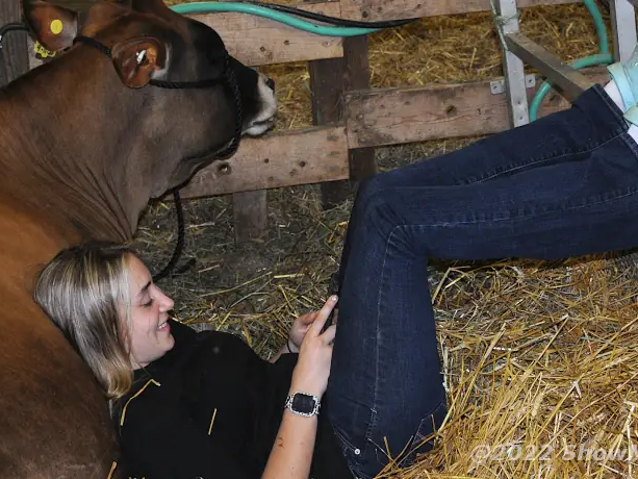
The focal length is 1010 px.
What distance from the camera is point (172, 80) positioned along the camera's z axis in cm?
396

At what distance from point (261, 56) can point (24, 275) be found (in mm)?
1916

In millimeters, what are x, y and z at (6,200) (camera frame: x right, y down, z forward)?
(-1039, -130, 3365)

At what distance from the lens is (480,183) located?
2930mm

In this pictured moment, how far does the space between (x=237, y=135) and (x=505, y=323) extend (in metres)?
1.36

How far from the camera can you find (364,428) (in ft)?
9.88

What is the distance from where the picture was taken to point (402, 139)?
482 centimetres

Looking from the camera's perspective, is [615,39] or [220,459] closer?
[220,459]

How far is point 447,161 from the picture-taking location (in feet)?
10.4

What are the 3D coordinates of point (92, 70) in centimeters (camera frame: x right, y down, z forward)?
(-85, -64, 380)

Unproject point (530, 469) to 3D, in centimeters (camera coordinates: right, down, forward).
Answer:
(58, 64, 282)

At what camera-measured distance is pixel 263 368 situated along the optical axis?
3.24 m

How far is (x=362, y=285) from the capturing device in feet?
9.73

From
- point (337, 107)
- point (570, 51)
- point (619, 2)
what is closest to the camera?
point (619, 2)

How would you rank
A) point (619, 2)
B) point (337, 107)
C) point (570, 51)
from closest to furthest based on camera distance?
1. point (619, 2)
2. point (337, 107)
3. point (570, 51)

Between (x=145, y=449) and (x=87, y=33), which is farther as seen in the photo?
(x=87, y=33)

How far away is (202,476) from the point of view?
2879 millimetres

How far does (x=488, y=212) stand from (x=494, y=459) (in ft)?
2.28

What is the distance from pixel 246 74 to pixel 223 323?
1.12 meters

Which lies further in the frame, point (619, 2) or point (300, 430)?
point (619, 2)

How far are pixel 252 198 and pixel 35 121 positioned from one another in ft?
4.73

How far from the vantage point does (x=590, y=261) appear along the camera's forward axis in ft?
12.9

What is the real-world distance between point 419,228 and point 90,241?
4.18 feet
